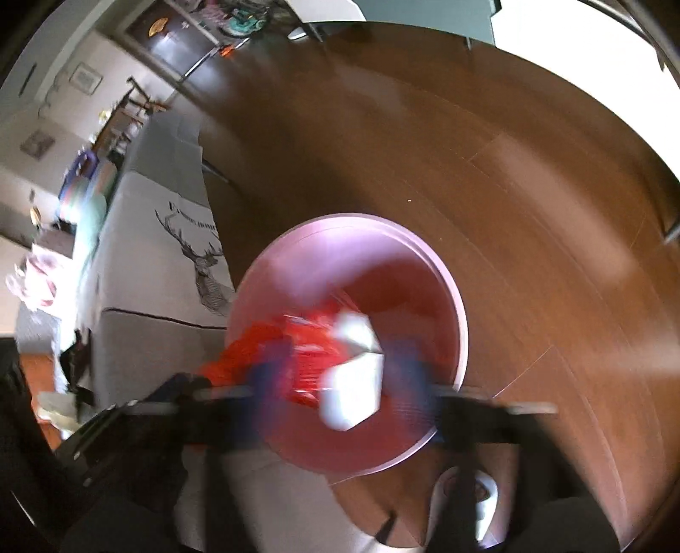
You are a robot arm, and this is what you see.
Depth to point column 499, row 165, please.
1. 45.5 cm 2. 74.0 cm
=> 1
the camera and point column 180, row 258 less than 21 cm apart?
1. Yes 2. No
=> 2
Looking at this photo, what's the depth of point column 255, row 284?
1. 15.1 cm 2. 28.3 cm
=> 2
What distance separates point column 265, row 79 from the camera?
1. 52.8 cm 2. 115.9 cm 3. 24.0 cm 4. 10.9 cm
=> 2
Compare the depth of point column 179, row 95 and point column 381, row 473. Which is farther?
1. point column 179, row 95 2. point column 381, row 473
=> 1
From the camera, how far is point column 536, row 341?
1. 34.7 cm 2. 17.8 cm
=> 1
